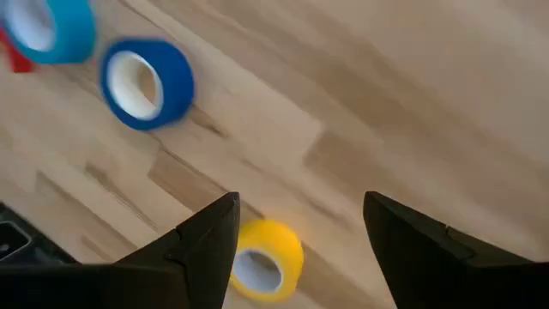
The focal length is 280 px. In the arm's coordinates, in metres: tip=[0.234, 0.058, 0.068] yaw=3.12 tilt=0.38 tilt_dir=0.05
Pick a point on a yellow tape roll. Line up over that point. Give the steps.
Yellow tape roll: pixel (268, 265)
Going straight down, the gripper lands at: (342, 140)
Offset right in the picture ≈ -0.042 m
Offset up in the picture ≈ -0.096 m
Picture right, in the arm's axes = (cos(yaw), sin(yaw)) = (cos(3.12), sin(3.12)) = (-1.000, 0.022)
Picture up, in the arm's axes = (-sin(yaw), cos(yaw)) = (-0.022, -1.000)
Move = offset right * picture right + offset up * picture up = -0.042 * (-1.000, 0.022) + (-0.096) * (-0.022, -1.000) = (0.044, 0.095) m
Goal = tip + move = (0.234, 0.058) + (0.044, 0.095) = (0.278, 0.153) m
Distance to move = sqrt(0.044^2 + 0.095^2) = 0.105 m
Lined up to begin with (within 0.02 m)? 0.105 >= 0.02, so no
